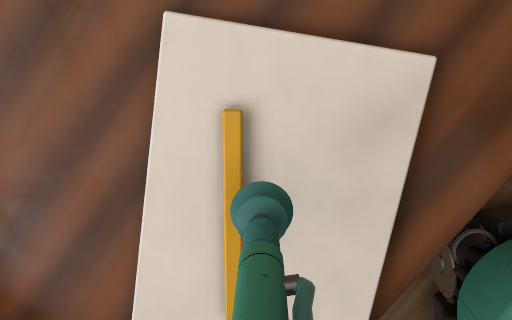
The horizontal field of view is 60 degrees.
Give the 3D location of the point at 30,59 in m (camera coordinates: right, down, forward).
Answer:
(-0.138, -0.062, 0.270)

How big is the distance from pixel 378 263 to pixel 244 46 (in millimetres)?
162

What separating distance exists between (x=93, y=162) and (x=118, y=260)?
71 millimetres

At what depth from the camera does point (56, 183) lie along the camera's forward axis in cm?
29.0

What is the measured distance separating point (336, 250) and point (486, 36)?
0.520 ft

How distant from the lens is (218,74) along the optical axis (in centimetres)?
25.8

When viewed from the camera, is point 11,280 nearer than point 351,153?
No

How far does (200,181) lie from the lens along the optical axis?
27.5 centimetres

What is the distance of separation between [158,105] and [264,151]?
0.069 metres

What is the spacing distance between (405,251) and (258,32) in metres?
0.174

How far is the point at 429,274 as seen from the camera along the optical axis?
0.808m

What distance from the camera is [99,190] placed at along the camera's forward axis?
0.953 feet

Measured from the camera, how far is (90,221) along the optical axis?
296 millimetres

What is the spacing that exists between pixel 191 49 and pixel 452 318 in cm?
65.6

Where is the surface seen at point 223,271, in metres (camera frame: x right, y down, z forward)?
(-0.021, 0.074, 0.290)

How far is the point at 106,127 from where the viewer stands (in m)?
0.280

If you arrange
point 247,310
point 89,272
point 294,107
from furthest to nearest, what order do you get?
point 89,272, point 294,107, point 247,310

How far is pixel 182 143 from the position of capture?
26.9 cm

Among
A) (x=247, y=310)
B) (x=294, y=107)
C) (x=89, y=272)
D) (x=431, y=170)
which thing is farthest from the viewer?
(x=89, y=272)

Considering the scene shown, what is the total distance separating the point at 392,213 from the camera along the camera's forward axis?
278mm

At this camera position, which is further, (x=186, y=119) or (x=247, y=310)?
(x=186, y=119)

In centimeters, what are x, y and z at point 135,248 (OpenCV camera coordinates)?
(-8.2, 6.0, 30.0)

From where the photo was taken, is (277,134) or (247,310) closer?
(247,310)
